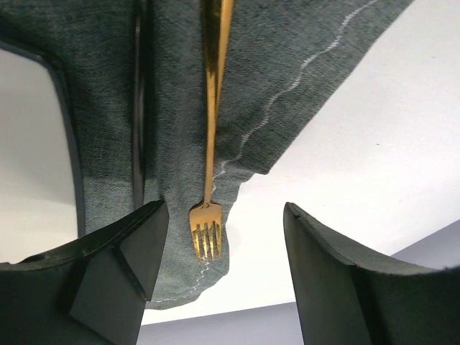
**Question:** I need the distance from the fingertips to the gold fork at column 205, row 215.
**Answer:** 53 mm

